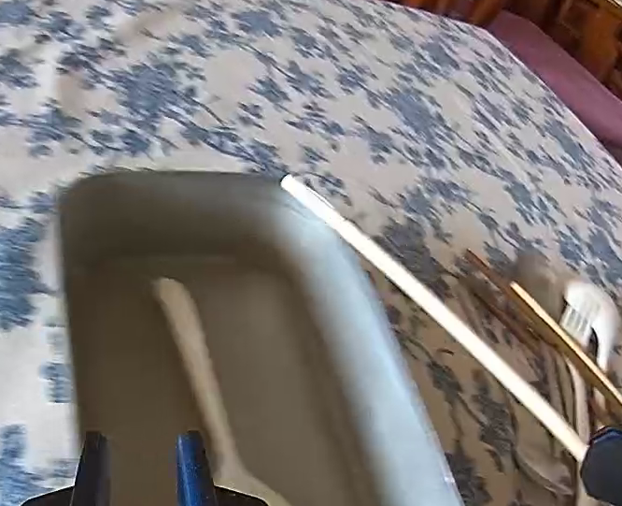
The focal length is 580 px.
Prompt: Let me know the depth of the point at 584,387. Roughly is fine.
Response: 32 centimetres.

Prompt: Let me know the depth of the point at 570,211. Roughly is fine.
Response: 48 centimetres.

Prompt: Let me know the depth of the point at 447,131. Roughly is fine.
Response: 50 centimetres.

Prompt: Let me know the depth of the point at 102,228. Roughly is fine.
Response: 24 centimetres.

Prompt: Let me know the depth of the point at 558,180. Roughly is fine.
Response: 52 centimetres.

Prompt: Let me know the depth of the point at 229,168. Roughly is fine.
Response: 35 centimetres.

